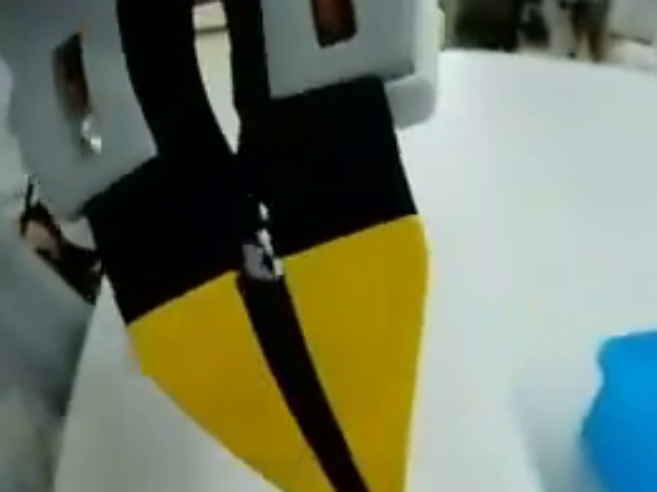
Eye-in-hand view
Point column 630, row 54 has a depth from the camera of 182.7 cm.
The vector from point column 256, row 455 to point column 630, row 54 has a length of 226.7 cm.
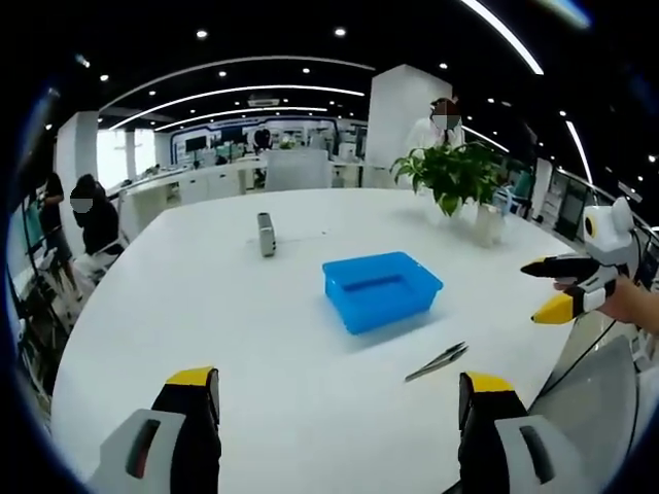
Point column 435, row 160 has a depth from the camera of 62.8 cm.
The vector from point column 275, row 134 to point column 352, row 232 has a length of 505.7 cm.
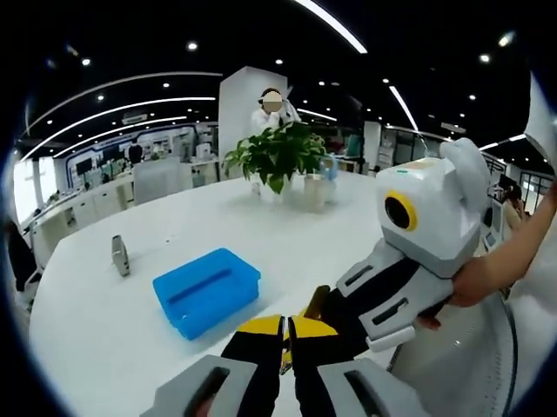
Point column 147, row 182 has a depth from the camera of 119.4 cm.
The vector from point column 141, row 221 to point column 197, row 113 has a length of 516.2 cm.
